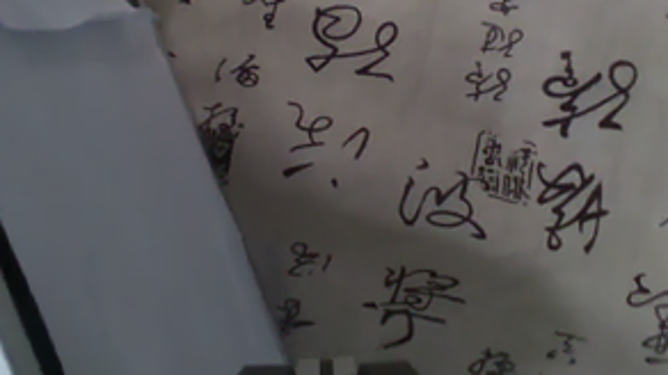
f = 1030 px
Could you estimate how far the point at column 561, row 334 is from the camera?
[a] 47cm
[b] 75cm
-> [a] 47cm
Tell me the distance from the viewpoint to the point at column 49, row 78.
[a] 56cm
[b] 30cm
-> [b] 30cm
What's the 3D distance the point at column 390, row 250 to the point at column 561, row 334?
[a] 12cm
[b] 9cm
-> [b] 9cm
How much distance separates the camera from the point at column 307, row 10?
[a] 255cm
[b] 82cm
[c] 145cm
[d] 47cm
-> [d] 47cm
